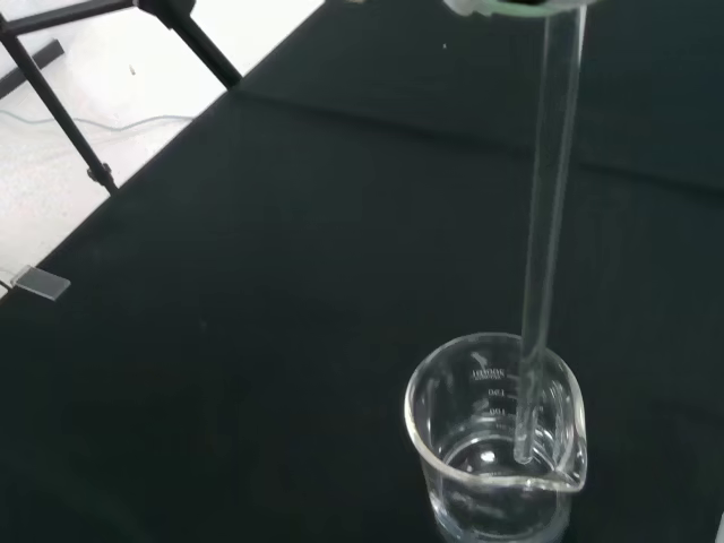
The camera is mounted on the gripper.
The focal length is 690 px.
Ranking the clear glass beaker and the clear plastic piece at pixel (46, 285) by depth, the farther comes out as the clear plastic piece.
